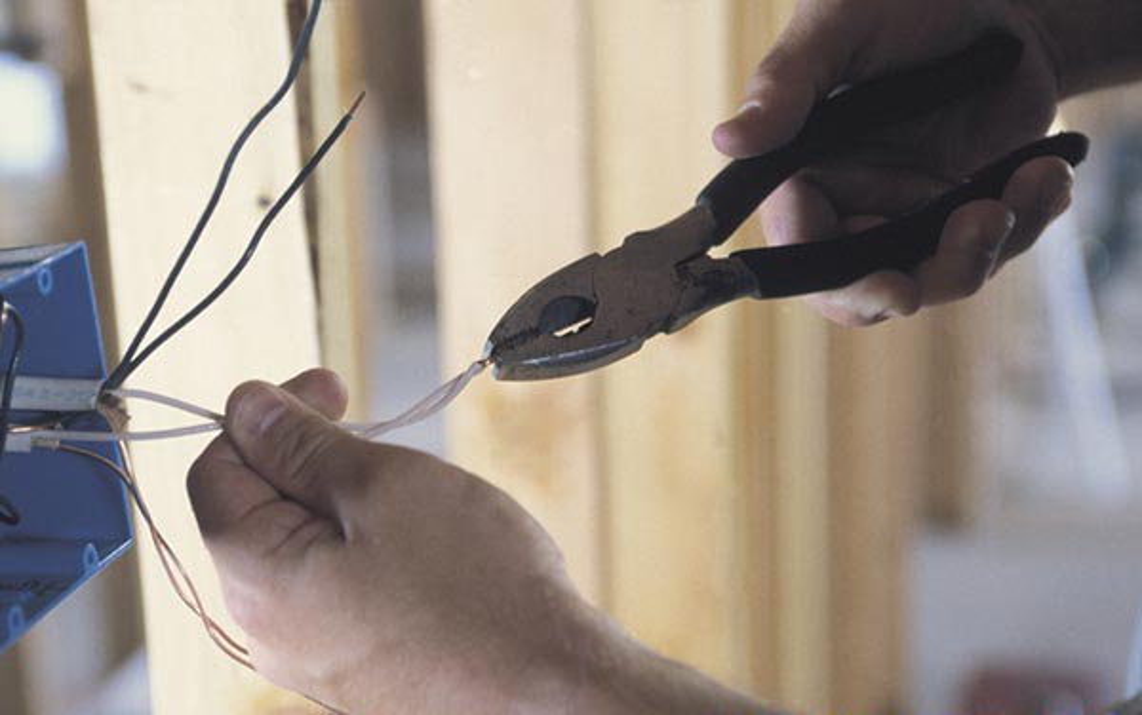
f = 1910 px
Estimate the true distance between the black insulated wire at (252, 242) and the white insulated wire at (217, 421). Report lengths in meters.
0.059m
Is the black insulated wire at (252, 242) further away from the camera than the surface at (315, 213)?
no
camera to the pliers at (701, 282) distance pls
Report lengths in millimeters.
671mm
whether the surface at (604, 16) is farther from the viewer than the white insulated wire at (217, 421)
yes
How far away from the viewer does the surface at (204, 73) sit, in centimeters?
69.1cm
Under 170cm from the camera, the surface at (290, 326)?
yes
